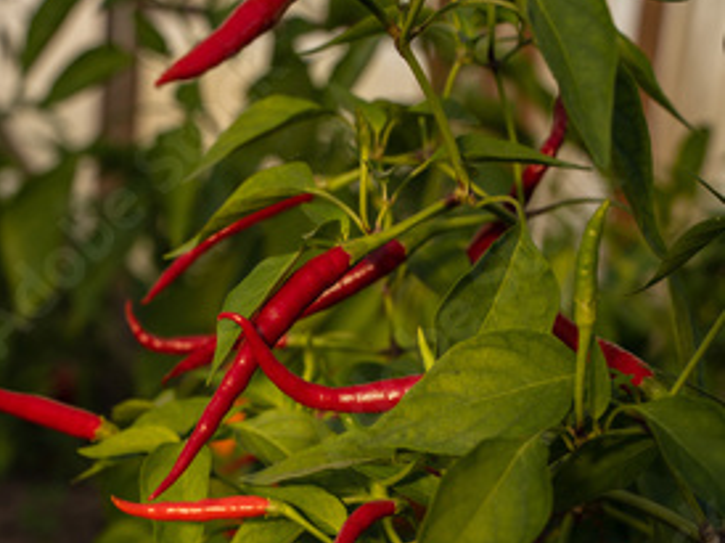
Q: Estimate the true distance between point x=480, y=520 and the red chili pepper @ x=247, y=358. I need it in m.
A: 0.120 metres
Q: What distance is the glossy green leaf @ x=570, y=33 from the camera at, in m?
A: 0.586 metres
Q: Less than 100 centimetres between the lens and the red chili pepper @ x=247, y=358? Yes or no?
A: yes
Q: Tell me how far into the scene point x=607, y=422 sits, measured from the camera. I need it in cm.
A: 60.1 centimetres
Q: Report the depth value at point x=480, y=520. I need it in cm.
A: 55.0 centimetres
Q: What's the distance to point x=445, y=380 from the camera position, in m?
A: 0.573 metres
